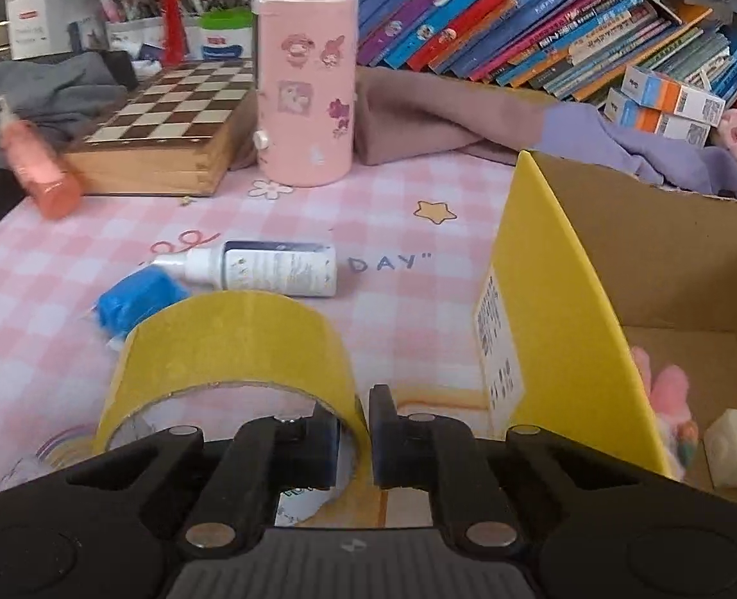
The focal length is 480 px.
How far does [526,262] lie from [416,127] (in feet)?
0.939

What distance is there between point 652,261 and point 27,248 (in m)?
0.454

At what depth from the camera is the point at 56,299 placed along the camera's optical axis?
0.917 feet

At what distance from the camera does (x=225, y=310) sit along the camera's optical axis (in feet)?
0.412

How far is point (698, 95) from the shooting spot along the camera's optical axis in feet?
1.498

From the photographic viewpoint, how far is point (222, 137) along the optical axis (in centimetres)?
38.0

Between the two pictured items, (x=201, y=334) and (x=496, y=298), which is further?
(x=496, y=298)

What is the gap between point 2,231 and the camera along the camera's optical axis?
32.8cm

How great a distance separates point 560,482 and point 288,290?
23.6 centimetres

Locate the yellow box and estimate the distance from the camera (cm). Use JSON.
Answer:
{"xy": [553, 317], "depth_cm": 17.6}

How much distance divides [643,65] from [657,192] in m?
0.411

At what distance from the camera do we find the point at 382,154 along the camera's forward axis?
0.436 m

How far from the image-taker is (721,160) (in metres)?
0.468

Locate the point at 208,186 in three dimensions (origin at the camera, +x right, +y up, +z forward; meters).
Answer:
(-0.131, 0.093, 0.372)

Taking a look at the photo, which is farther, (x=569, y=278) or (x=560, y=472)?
(x=569, y=278)

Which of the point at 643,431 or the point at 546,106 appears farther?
the point at 546,106

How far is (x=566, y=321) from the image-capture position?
16.4 cm

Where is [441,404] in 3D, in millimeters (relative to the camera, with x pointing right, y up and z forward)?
(39, -56, 250)
